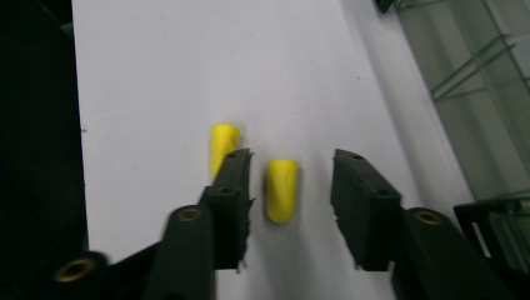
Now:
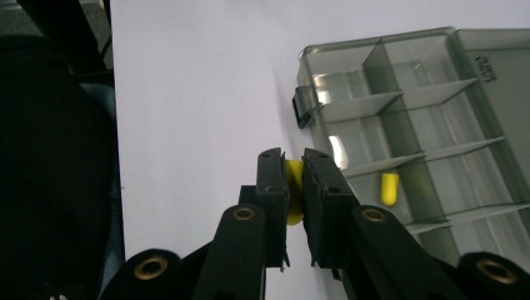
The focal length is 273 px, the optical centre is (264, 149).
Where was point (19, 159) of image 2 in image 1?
out of view
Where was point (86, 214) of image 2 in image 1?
[49, 183]
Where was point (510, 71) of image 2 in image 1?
out of view
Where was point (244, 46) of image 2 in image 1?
out of view
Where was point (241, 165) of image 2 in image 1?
[281, 83]
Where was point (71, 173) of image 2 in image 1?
[24, 123]
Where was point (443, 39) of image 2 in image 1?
out of view
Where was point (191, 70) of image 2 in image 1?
out of view
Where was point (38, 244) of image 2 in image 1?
out of view
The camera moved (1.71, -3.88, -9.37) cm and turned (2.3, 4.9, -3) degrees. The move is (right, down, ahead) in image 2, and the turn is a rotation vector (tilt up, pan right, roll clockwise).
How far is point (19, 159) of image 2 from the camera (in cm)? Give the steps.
In image 1: out of view, so can't triangulate
Estimated depth ≈ 22.6 cm
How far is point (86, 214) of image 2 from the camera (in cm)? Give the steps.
In image 1: (49, 183)
Lens distortion: small
With the camera's turn undone = (49, 183) rotated by (-2.3, -4.9, 3) degrees = (5, 184)
Shift in x = 5 − 86 = -81 px
Pixels from centre = 5 − 264 = -259 px
Depth = (focal length × move right − pixels from centre × move ahead) / shift = (273 × 1.71 − (-259) × (-9.37)) / (-81) = (466.83 − 2426.83) / (-81) = -1960 / (-81) = 24.2 cm
